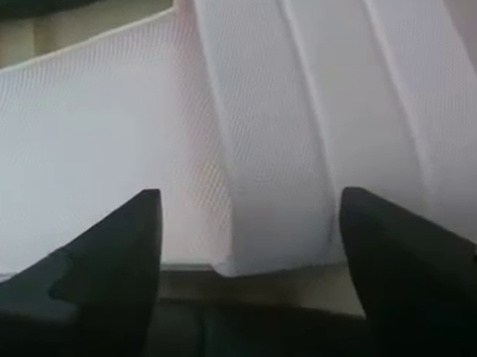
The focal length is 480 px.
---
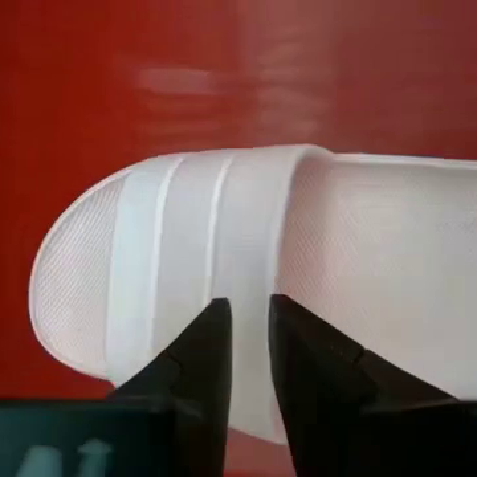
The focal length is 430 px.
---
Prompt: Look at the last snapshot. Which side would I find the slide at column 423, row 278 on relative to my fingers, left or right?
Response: right

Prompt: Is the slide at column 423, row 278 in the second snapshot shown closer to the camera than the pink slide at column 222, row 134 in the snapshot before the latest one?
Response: no

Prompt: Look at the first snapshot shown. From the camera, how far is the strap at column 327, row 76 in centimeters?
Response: roughly 11.7 centimetres

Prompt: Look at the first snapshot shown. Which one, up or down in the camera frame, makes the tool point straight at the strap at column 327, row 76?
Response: up

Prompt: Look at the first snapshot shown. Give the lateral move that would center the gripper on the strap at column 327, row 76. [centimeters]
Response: right: 1.8 centimetres

